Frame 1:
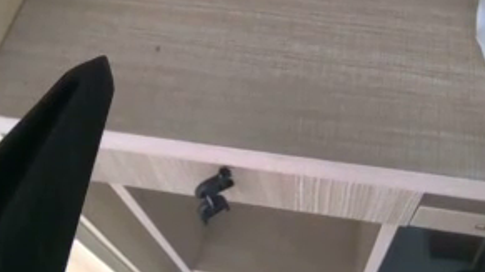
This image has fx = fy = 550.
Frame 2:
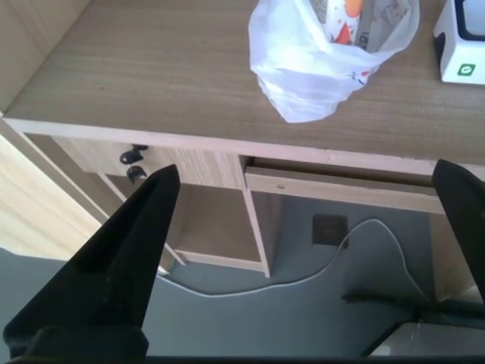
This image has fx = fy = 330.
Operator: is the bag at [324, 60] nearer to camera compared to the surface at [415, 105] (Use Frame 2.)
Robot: Yes.
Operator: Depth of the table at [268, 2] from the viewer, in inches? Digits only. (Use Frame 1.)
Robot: 16.0
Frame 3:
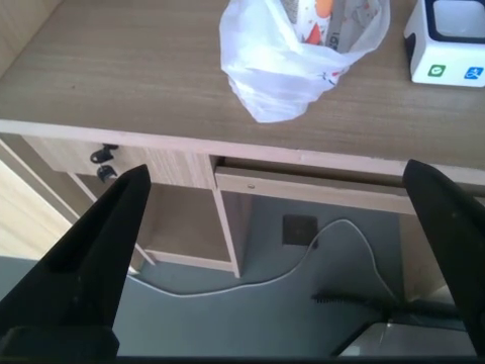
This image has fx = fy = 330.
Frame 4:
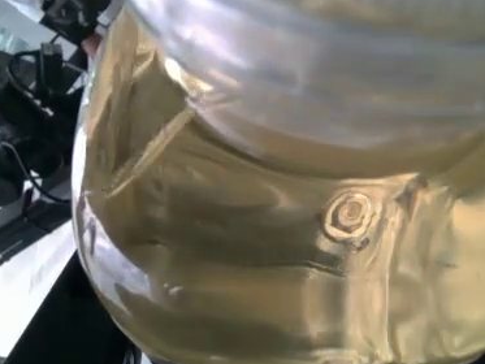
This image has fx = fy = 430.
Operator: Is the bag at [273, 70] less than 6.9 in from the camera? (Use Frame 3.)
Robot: No.
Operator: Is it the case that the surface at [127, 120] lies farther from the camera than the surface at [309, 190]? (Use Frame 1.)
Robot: No.
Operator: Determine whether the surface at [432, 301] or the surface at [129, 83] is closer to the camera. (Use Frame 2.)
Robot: surface at [129, 83]
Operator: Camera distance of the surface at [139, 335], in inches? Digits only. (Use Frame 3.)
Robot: 37.5
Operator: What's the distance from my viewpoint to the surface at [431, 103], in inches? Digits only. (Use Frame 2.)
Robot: 16.4
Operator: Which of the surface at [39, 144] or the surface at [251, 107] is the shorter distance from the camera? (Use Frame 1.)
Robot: surface at [39, 144]
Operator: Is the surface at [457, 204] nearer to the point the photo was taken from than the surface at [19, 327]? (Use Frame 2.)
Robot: No.
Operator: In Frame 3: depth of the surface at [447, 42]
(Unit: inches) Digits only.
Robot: 16.0
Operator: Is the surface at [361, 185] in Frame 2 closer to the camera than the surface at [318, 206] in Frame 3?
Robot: Yes.
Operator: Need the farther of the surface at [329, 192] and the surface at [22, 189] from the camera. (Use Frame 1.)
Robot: surface at [329, 192]
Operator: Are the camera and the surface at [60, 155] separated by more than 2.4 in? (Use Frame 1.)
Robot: Yes.
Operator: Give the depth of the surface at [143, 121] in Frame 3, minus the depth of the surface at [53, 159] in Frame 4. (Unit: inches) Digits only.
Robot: -3.3
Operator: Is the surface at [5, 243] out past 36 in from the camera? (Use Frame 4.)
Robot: No.
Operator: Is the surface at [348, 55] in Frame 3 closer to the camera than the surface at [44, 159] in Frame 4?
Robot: Yes.
